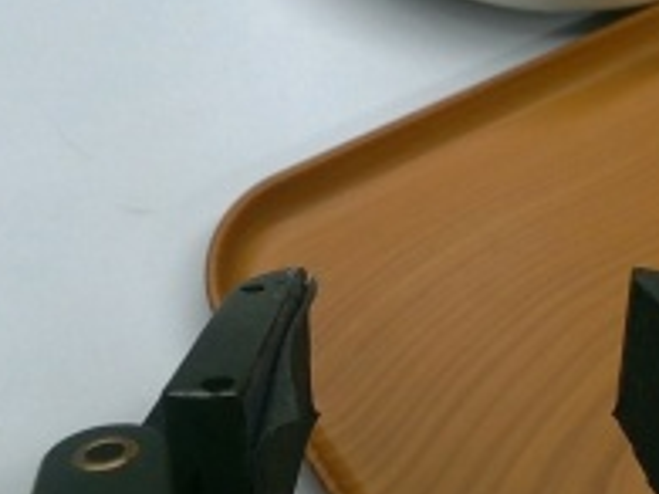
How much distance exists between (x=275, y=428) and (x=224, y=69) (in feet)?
0.599

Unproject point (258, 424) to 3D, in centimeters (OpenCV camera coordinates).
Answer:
(-0.7, 1.9, 7.7)

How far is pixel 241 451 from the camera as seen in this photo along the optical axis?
74mm

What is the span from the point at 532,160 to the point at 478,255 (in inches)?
1.58

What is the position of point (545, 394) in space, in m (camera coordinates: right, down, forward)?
(0.055, 0.037, 0.180)

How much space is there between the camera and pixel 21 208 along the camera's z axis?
0.211 m

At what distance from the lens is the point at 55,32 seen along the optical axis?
0.250 metres

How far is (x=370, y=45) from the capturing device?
0.828ft

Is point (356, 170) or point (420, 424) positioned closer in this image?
point (420, 424)

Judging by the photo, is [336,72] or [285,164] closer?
[285,164]

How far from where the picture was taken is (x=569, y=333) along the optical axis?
0.621 feet

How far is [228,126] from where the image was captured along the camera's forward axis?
230 mm

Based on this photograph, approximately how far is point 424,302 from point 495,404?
1.30 inches

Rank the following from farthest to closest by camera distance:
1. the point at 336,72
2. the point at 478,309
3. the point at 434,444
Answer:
the point at 336,72 > the point at 478,309 > the point at 434,444

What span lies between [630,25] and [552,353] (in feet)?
0.415

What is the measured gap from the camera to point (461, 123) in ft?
0.741

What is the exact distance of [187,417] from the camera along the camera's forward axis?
74 mm

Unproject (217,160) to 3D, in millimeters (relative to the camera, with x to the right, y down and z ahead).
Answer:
(-32, -25, 222)

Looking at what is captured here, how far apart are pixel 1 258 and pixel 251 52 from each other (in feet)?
0.334

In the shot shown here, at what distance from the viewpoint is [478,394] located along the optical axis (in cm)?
18.0

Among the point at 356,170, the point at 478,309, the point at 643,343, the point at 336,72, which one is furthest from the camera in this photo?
the point at 336,72

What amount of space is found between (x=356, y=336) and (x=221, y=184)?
0.063 meters

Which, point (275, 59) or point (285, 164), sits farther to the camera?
point (275, 59)
